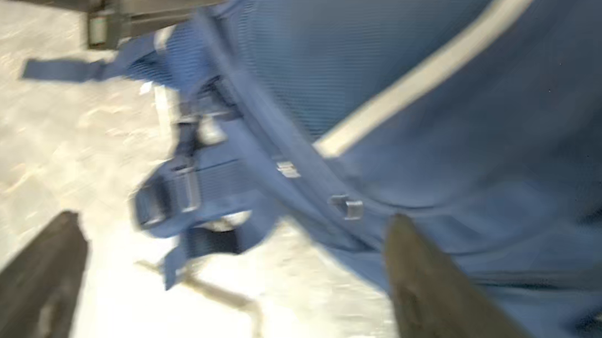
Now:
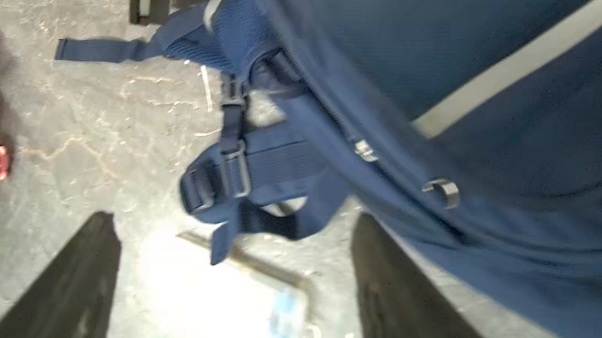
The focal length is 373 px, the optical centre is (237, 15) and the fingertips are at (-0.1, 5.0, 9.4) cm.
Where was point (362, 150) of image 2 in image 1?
[287, 169]
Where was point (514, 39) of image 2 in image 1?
[405, 71]
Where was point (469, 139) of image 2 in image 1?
[361, 159]
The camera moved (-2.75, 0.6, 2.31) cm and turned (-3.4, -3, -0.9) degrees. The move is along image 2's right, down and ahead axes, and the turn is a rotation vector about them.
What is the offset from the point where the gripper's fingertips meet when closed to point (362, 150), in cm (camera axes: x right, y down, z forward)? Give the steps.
Match in image 1: (287, 169)
Lens distortion: small
With the camera's turn undone = (287, 169) rotated by (3.4, 3, 0.9) degrees = (303, 146)
Disparity in x = 303 - 362 = -59 px
Pixels from centre = 303 - 237 = 66 px
Depth = (focal length * move right - pixels from centre * move ahead) / disparity = (373 * (-2.75) - 66 * 2.31) / (-59) = (-1025.75 - 152.46) / (-59) = -1178.21 / (-59) = 20.0 cm
Right of the camera ~ 6.7 cm
Down from the camera ~ 6.8 cm
From the fingertips = (right, down, depth) - fingertips = (6.7, 6.8, 20.0) - (-0.1, 5.0, 9.4) = (6.8, 1.8, 10.6) cm
Between the fingers? no
